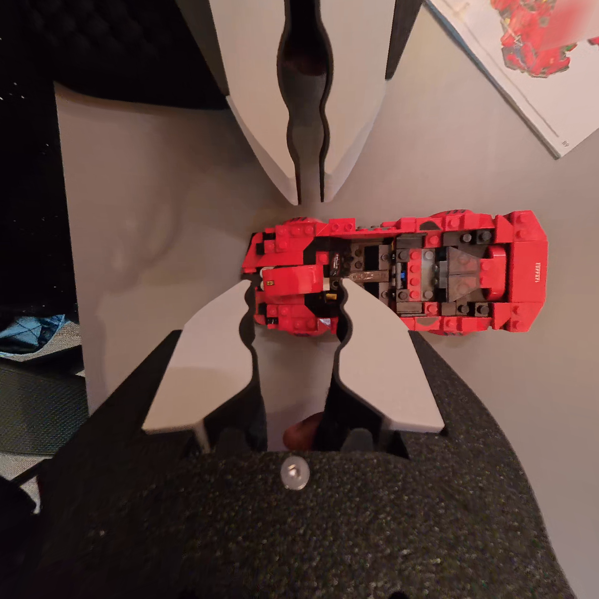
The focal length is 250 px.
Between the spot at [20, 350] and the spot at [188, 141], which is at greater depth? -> spot at [20, 350]
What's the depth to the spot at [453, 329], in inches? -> 5.6
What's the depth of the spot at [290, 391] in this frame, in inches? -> 7.3
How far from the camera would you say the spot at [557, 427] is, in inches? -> 6.6
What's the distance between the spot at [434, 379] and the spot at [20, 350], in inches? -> 24.6
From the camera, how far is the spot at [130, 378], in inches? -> 2.9
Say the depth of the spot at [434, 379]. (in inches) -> 2.9
